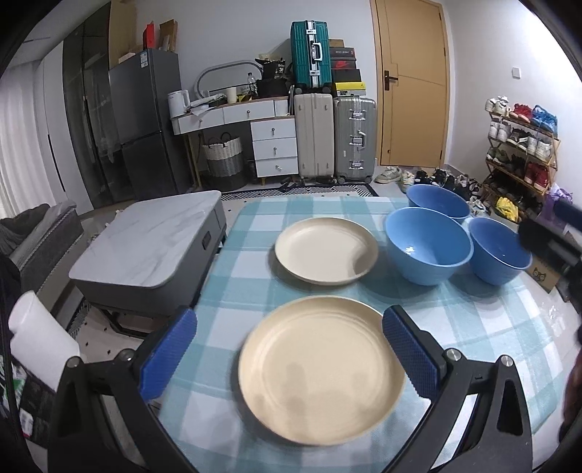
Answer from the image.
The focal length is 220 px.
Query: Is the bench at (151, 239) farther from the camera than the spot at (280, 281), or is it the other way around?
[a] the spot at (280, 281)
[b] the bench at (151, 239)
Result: b
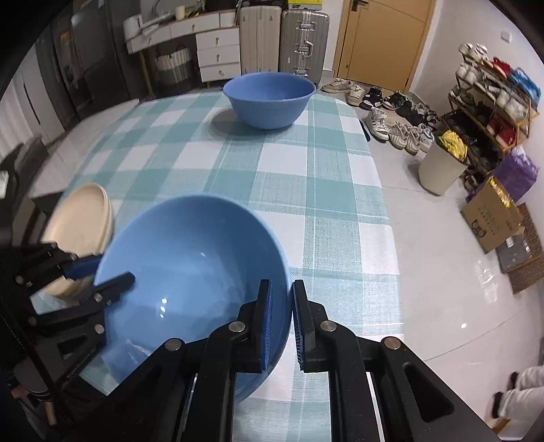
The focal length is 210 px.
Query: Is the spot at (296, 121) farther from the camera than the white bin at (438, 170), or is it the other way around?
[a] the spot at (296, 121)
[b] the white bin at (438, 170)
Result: b
